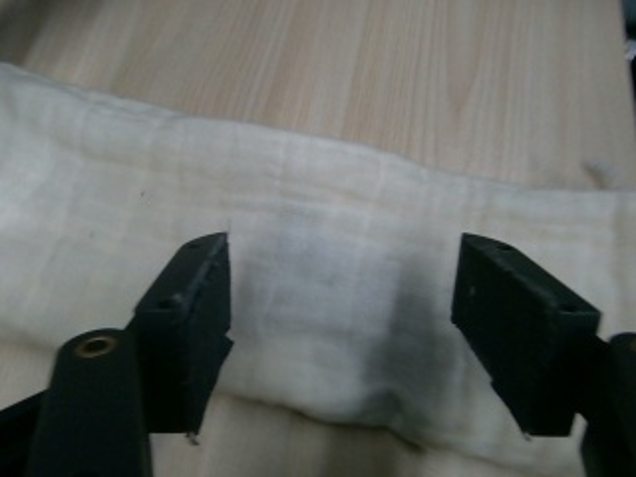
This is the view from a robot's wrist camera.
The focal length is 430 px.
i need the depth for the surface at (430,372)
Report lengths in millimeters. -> approx. 119 mm
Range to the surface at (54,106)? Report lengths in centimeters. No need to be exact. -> approx. 14 cm
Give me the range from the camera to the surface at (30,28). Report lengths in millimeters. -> approx. 152 mm
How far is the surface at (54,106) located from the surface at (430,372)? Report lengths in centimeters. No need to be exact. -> approx. 15 cm
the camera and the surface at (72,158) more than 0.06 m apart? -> yep
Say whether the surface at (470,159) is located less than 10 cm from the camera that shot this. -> nope
